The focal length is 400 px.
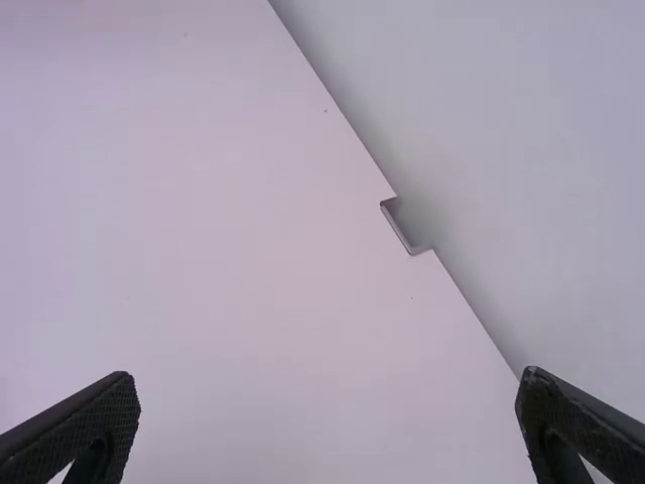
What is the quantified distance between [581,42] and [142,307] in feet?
1.157

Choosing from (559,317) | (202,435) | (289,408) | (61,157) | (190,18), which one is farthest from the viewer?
(190,18)

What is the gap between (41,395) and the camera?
0.731 ft

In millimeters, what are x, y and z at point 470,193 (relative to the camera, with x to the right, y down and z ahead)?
(139, -51, 374)

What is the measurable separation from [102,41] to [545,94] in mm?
390

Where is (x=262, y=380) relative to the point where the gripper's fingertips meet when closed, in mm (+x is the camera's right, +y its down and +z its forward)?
(-43, 58, 179)

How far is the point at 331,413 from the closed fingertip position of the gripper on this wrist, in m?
0.204

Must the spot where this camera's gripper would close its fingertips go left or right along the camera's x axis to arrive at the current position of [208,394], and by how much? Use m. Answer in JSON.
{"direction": "left", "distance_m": 0.076}

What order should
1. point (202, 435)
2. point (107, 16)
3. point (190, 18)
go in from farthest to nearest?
point (190, 18)
point (107, 16)
point (202, 435)

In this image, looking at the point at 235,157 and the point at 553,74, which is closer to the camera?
the point at 553,74

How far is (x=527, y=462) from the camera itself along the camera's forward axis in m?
0.322

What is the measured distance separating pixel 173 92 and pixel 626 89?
361 mm

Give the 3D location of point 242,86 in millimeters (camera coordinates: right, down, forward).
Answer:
(-85, -167, 411)

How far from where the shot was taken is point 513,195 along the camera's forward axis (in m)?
0.339

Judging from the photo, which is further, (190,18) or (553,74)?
(190,18)

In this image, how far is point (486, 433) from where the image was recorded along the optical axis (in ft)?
1.053

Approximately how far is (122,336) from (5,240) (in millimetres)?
99

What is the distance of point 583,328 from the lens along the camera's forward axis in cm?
32.0

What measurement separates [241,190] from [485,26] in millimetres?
244

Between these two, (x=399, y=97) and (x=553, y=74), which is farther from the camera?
(x=399, y=97)

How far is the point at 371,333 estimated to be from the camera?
325 mm

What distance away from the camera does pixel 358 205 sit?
392 millimetres

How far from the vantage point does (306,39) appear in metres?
0.504

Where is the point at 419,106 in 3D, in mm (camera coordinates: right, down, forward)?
(96, -140, 394)

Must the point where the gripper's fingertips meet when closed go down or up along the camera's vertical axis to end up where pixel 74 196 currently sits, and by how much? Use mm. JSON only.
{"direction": "up", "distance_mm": 72}

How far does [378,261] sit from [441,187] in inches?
4.14

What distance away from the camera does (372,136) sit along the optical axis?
457 millimetres
